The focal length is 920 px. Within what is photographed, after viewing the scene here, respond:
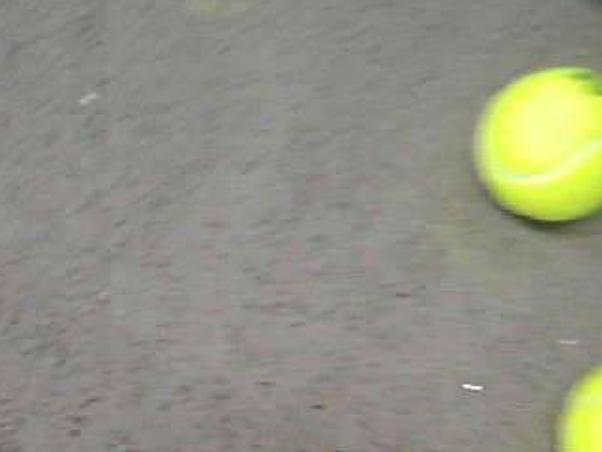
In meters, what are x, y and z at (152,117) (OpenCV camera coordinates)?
(-0.068, -0.050, 0.427)

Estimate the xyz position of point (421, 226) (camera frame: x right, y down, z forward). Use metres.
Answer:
(0.056, 0.000, 0.427)

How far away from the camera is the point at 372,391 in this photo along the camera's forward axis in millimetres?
383

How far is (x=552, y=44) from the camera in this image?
0.495 m

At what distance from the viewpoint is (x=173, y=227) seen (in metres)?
0.402

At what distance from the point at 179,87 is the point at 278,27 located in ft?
0.209

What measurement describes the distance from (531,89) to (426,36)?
0.093 metres

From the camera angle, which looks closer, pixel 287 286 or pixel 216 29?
pixel 287 286

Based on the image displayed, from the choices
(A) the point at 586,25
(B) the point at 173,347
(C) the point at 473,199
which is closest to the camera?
(B) the point at 173,347

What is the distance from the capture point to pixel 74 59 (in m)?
0.433

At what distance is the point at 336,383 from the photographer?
0.382 metres

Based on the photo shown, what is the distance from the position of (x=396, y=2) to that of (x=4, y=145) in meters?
0.212

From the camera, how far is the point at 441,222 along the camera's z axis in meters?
0.430

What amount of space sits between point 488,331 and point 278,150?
0.127 m

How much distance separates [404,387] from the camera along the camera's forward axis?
1.270 ft

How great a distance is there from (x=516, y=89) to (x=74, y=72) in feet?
0.657

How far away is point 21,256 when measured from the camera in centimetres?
38.2

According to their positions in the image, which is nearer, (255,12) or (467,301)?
(467,301)

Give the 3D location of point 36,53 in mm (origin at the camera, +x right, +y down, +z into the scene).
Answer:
(-121, -78, 430)

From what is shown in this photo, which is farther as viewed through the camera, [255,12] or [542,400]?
[255,12]

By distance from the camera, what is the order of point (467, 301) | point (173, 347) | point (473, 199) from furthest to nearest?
1. point (473, 199)
2. point (467, 301)
3. point (173, 347)

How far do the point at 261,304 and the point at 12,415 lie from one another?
10.9 cm

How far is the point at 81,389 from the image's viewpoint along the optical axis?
0.361 m
